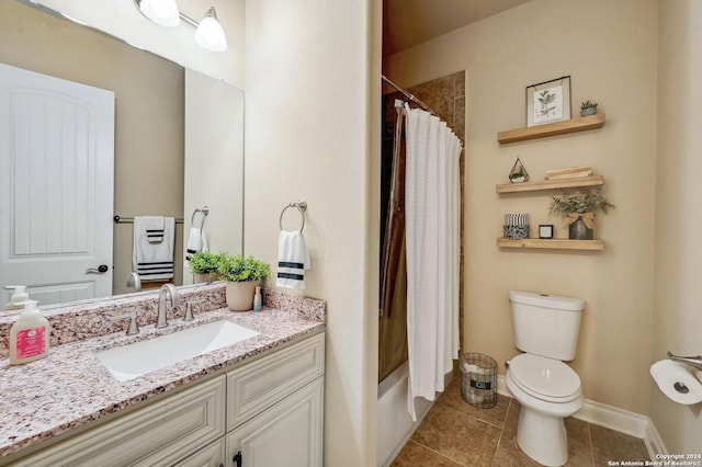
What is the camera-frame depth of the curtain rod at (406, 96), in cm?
165.1
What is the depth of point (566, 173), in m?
1.801
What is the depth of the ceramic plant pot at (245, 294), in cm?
137.7
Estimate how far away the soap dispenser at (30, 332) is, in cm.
84.2
